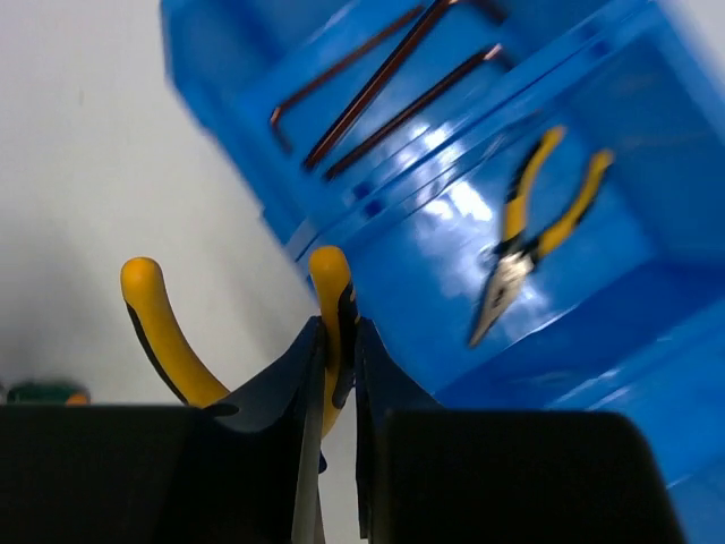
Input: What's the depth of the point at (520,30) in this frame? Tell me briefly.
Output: 12.0 inches.
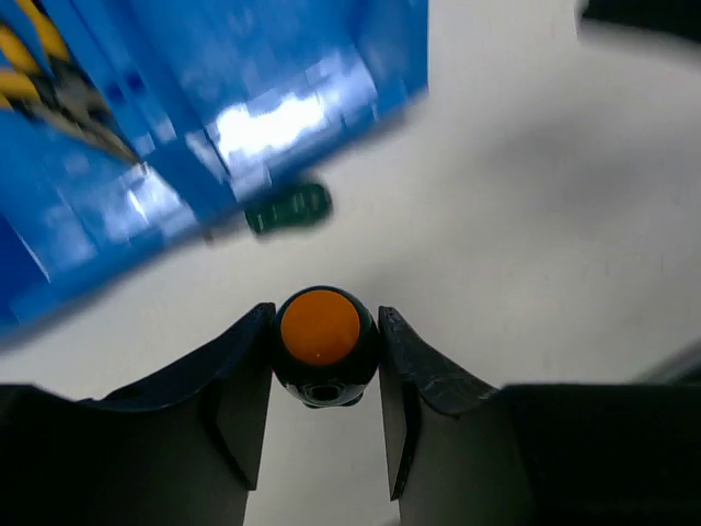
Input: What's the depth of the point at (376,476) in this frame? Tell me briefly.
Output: 14.3 inches.
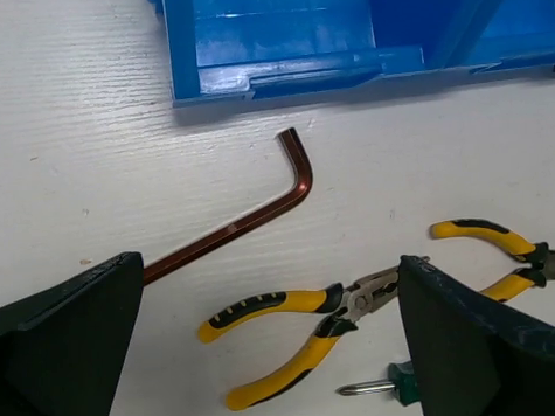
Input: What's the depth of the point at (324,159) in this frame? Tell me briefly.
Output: 11.9 inches.
